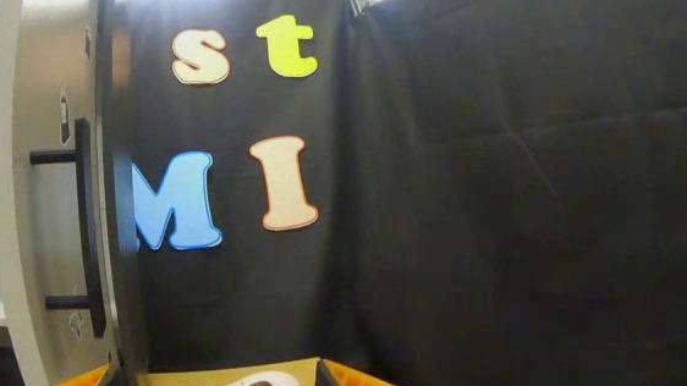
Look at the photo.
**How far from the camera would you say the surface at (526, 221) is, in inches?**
About 30.1 inches.

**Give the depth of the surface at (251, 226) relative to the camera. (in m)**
That's 1.028 meters.

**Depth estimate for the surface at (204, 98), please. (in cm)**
That's 101.6 centimeters.

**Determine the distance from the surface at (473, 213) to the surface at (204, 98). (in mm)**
Around 784 millimeters.

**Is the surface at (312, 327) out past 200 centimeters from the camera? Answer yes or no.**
no

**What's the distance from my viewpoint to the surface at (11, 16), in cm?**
12.1 centimeters, roughly.

